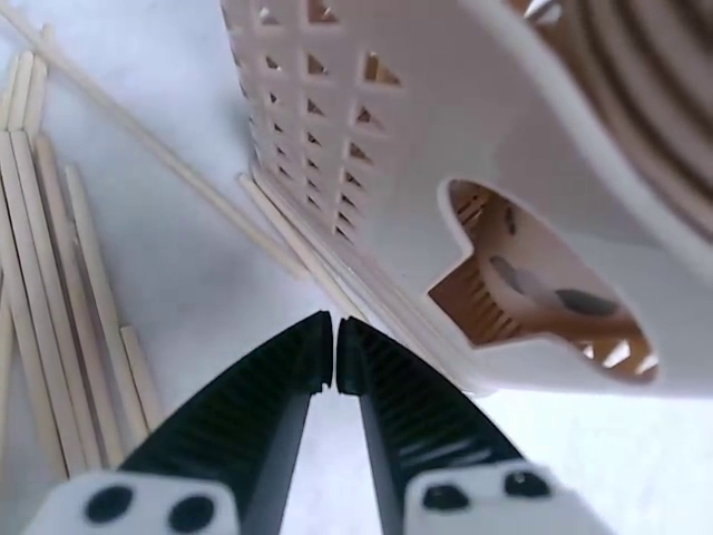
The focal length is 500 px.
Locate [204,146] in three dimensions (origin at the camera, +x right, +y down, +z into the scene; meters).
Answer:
(-0.070, -0.053, 0.219)

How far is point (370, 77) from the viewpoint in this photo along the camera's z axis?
3.72 inches

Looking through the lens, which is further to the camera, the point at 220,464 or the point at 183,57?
the point at 183,57

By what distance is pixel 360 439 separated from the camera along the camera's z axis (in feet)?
0.64

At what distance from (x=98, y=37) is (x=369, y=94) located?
0.19m

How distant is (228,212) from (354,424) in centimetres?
10.0

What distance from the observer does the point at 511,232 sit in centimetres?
10.6

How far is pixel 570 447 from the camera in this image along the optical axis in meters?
0.20

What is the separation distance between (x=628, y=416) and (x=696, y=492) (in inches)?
1.58

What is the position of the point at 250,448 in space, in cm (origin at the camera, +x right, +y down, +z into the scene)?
(-2.0, 3.1, 8.8)

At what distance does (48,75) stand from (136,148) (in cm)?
5.1

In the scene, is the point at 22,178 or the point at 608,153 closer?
the point at 608,153

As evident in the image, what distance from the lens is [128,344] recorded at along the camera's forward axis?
0.19m

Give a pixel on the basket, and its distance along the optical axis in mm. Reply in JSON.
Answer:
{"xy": [333, 112], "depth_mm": 116}

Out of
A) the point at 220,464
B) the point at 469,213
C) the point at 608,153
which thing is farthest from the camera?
the point at 469,213

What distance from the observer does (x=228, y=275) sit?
0.671 ft

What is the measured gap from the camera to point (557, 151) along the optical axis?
2.68 inches

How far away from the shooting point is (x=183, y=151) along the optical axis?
0.712 ft
